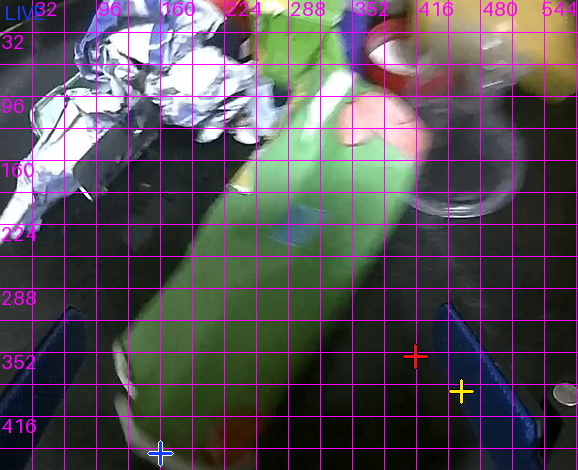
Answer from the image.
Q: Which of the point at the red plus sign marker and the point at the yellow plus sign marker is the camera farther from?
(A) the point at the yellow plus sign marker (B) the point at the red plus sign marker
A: B
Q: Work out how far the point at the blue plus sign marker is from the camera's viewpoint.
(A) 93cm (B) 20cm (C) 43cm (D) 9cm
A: D
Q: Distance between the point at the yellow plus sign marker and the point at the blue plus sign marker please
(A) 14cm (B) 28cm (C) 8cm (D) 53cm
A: C
